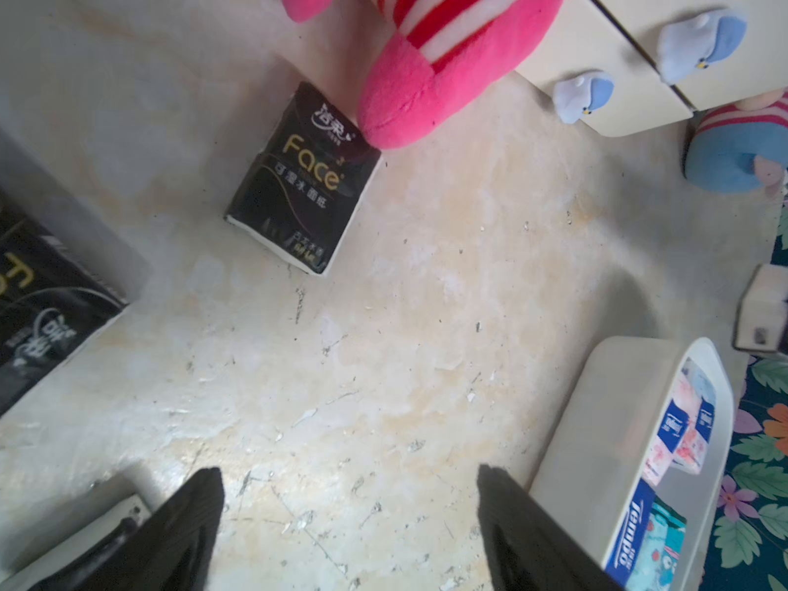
Please say distance from gripper finger tip until the black packet at [2, 304]. Answer in mm.
116
